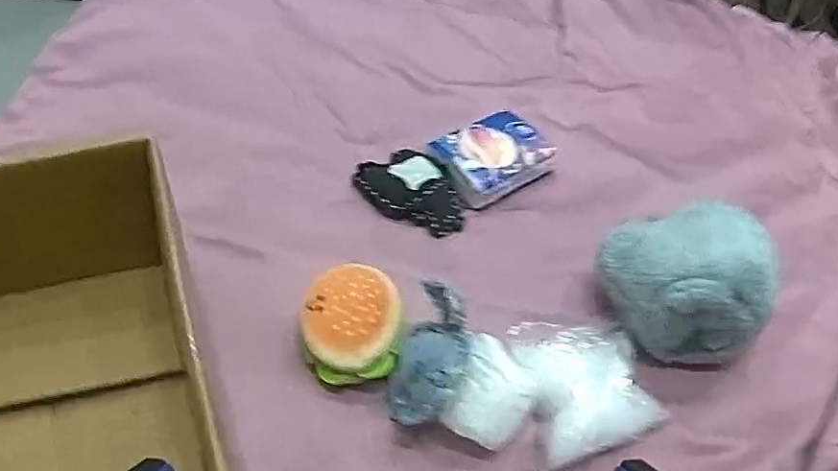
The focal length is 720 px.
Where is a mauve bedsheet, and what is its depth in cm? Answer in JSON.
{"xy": [271, 66], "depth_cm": 49.4}
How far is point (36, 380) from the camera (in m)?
0.330
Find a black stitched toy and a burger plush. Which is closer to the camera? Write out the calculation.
Black stitched toy: at (410, 187), depth ≈ 41.9 cm
Burger plush: at (351, 309), depth ≈ 35.2 cm
Compare the depths: 35.2 < 41.9
Answer: burger plush
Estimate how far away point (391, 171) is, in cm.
42.6
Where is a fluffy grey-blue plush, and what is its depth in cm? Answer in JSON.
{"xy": [692, 283], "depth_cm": 32.7}
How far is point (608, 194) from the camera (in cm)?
45.9
